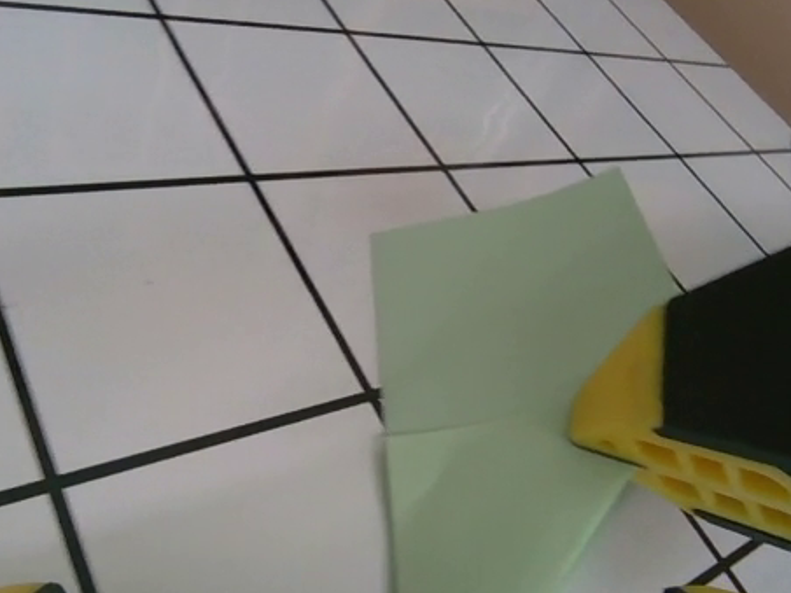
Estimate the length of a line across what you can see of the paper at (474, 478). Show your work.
Actual size ≈ 7.0 cm
Endpoints: (383, 484), (630, 470)
Size in the image = √((630 - 383)² + (484 - 470)²) = 247 px
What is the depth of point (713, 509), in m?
0.17
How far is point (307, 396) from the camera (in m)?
0.22
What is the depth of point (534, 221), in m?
0.32
